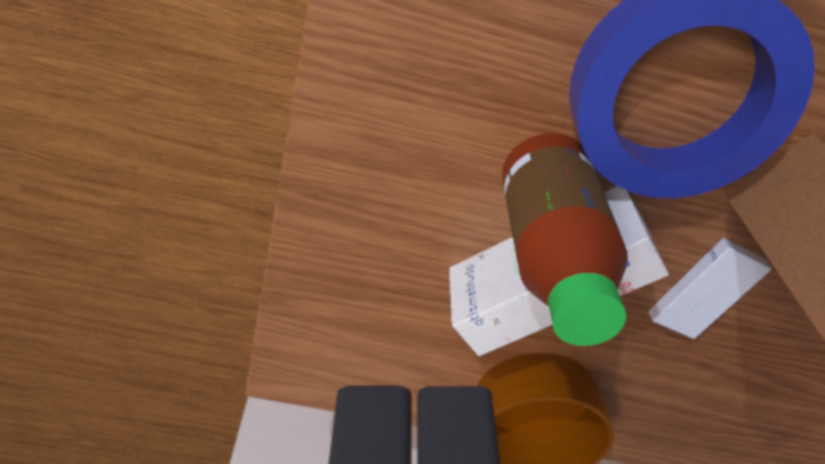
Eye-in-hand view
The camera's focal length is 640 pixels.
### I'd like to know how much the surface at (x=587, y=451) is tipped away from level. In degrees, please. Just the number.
87

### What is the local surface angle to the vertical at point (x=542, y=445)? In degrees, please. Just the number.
7

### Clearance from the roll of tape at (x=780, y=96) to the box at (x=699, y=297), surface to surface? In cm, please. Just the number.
6

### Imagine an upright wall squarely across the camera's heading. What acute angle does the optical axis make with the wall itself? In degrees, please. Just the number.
37

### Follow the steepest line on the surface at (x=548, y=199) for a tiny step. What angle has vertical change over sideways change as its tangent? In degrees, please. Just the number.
90

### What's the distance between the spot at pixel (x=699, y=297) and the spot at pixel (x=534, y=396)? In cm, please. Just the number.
12

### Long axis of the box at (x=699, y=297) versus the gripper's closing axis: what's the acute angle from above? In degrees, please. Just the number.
63

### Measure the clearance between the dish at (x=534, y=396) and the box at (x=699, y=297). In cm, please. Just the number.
6

